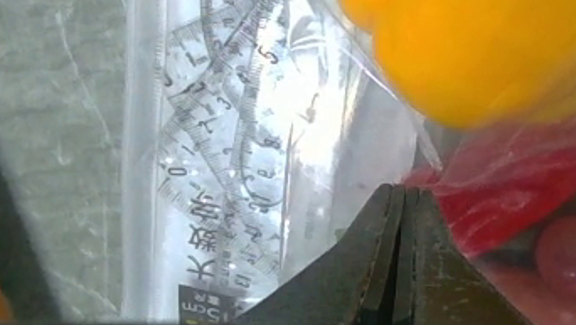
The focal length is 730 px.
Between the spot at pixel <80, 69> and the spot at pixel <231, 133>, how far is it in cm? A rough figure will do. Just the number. 5
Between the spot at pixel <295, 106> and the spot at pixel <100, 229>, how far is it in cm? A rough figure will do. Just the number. 8
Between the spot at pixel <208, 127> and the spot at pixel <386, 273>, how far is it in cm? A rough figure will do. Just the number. 12
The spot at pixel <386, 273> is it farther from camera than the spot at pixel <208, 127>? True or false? False
